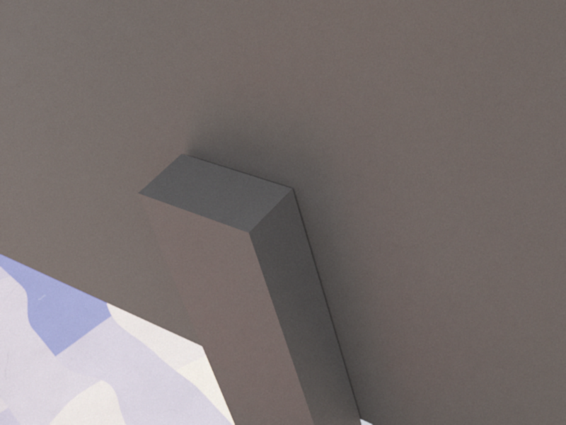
<question>What's the straight distance from the point at [329, 258] over to the point at [219, 227] (inches)?</question>
<answer>2 in</answer>
<question>what is distance of the point at [168, 272] to the camera
(in inches)</question>
<answer>19 in</answer>
<question>Depth to the point at [219, 227], please. (in inches)</question>
<answer>15 in</answer>
<question>Which is at a greater distance from the camera, the point at [329, 258] or the point at [114, 318]?</question>
<answer>the point at [114, 318]</answer>
